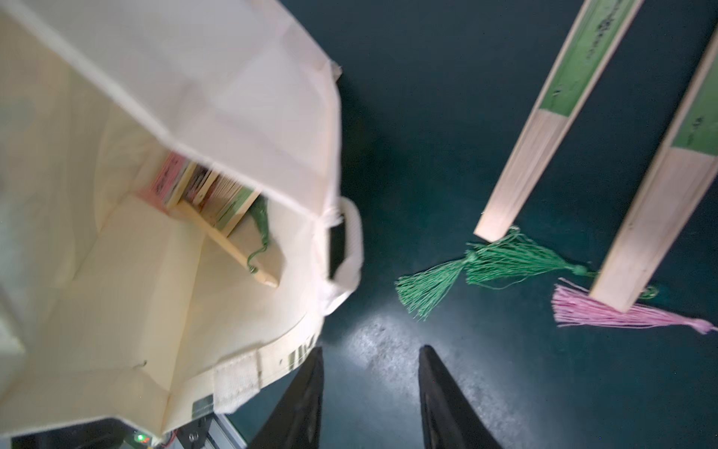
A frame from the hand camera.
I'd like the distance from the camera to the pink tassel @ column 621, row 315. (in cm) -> The pink tassel @ column 621, row 315 sits about 17.3 centimeters away.
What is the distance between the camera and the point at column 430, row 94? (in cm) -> It's roughly 25.2 centimeters from the lens.
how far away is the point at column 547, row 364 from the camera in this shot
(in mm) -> The camera is 190 millimeters from the point at column 547, row 364.
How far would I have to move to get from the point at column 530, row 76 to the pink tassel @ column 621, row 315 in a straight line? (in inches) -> Around 7.2 inches, point to point.
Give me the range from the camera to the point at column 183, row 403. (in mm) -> The depth is 207 millimeters.
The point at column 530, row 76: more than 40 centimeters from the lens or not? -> no
